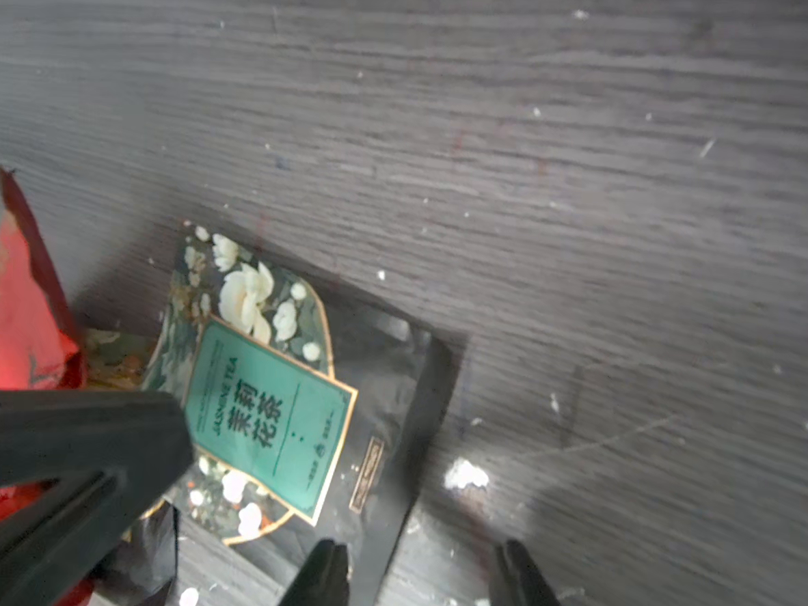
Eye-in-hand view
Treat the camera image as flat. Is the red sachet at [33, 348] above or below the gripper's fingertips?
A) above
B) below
A) above
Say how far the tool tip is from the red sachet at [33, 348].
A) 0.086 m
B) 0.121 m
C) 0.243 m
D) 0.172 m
B) 0.121 m
